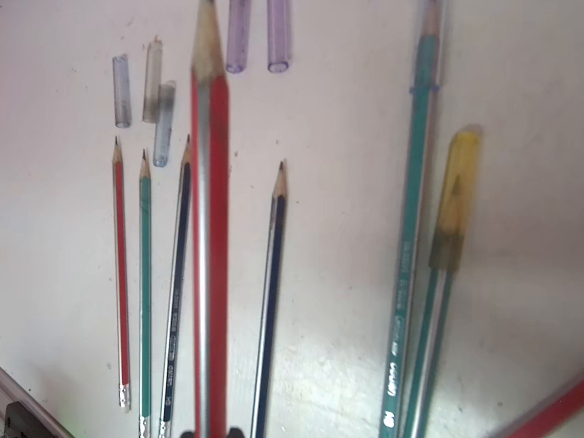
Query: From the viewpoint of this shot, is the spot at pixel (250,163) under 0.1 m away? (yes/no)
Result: No
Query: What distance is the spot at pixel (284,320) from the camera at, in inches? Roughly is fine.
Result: Approximately 7 in.
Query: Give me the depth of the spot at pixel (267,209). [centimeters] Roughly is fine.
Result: Its depth is about 19 cm.
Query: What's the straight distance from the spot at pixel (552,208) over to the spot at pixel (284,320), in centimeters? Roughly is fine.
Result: 11 cm
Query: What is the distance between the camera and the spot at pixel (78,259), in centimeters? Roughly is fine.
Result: The camera is 27 cm from the spot at pixel (78,259).
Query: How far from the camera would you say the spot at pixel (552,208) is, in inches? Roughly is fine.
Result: Close to 6 in.
